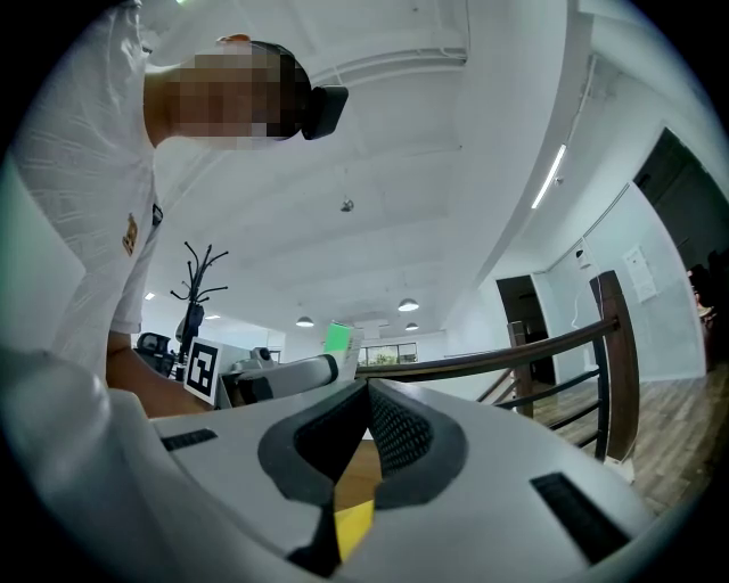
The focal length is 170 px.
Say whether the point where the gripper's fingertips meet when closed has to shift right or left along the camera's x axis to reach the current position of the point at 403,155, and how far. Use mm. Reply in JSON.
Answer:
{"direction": "right", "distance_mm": 610}

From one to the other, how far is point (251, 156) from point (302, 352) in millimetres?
7044

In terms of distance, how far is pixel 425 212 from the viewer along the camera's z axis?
335.7 cm

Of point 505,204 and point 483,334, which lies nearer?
point 505,204

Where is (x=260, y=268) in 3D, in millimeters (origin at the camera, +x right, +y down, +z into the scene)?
(-3182, -714, 4727)

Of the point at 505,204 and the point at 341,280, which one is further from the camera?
the point at 341,280

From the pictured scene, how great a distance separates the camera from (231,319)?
7.024 metres

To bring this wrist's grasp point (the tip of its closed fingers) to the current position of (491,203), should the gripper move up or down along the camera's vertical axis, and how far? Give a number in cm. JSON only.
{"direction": "up", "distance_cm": 116.3}

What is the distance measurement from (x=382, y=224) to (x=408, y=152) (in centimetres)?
162.8

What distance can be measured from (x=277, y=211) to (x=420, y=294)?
5.627 meters

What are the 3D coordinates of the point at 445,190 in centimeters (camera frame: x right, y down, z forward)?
(153.9, -193.5, 285.1)

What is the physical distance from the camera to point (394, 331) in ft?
25.319

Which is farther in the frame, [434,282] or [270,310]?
[270,310]

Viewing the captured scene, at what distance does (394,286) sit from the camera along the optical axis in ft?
20.077

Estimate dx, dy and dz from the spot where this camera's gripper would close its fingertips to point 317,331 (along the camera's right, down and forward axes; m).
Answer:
(-2.256, 1.837, 7.711)

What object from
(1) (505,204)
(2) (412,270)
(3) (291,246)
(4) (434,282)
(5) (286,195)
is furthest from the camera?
(4) (434,282)

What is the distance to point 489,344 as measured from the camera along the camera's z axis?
10.147 feet

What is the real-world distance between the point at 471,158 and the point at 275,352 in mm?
8588

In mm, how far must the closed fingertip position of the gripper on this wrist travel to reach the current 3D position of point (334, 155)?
3071

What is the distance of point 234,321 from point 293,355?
3.568 meters

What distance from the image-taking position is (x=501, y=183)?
4.619 feet

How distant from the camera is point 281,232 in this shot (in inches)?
143.37

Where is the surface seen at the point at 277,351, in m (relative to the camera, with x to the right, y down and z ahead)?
(-3.816, 2.585, 6.788)

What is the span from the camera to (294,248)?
163.27 inches

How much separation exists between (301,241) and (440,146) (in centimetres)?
347.5

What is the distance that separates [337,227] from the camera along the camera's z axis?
3658 mm

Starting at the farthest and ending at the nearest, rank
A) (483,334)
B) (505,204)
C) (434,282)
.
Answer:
(434,282) → (483,334) → (505,204)
